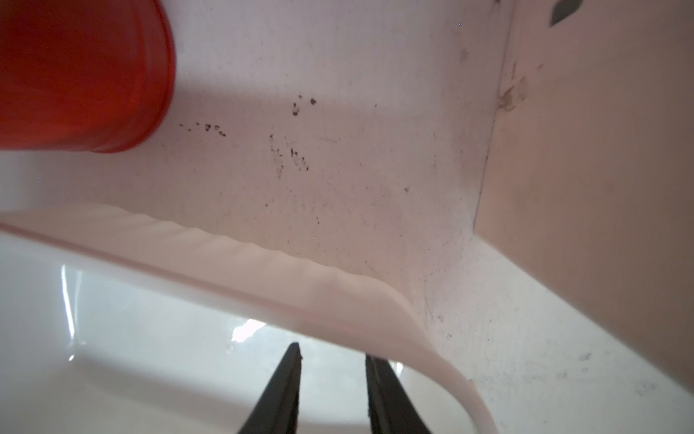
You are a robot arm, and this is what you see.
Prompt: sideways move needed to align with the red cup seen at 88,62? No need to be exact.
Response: Something like 9 centimetres left.

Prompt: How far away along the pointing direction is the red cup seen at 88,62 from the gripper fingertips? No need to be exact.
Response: Around 4 centimetres forward.

